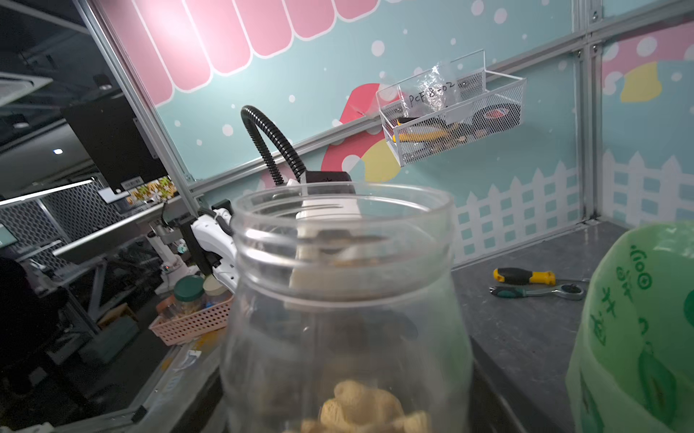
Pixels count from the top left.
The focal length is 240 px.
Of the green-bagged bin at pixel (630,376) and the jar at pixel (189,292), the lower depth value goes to the green-bagged bin.
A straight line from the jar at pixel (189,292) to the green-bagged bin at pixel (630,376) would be 85 cm long.
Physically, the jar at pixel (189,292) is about 11 cm in length.
